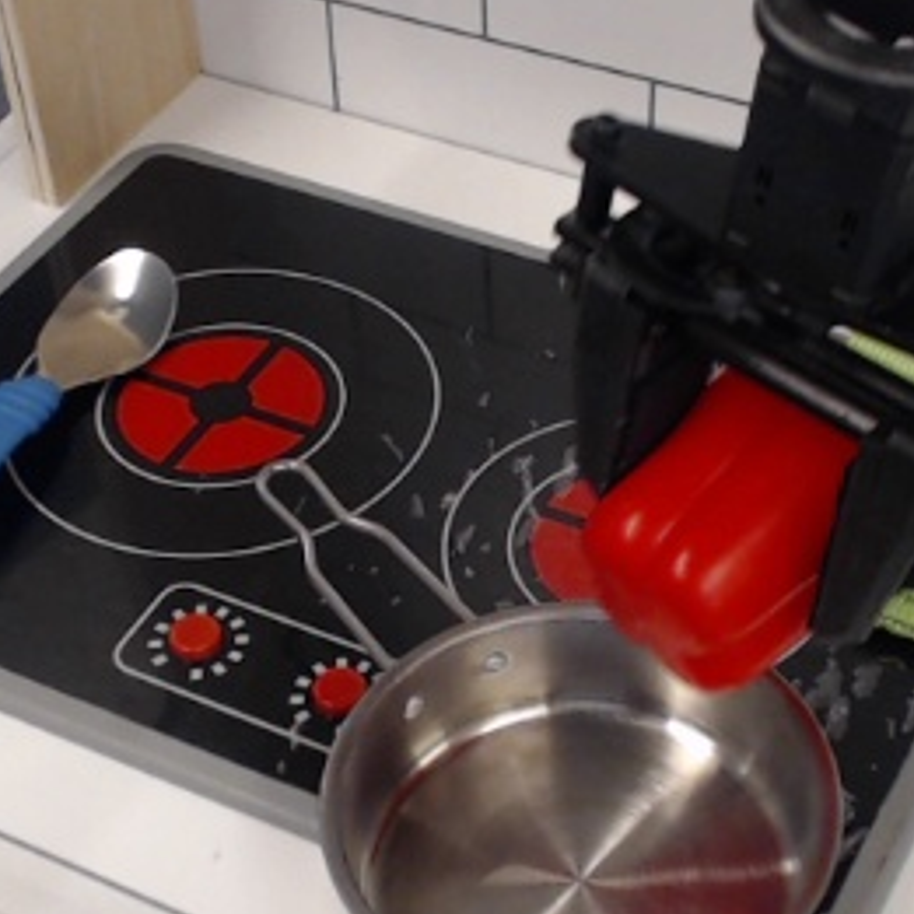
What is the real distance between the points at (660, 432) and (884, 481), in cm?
6.2
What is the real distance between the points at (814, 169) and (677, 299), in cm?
4.7
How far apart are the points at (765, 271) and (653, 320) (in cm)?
3.0
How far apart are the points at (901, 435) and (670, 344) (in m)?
0.056
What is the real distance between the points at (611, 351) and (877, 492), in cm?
5.5
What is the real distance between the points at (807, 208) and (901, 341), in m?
0.026
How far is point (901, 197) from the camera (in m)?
0.325
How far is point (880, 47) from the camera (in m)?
0.309
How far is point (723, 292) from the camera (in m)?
0.370
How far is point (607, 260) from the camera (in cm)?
36.7
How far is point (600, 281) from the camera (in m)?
0.368
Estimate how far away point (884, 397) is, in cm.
35.3
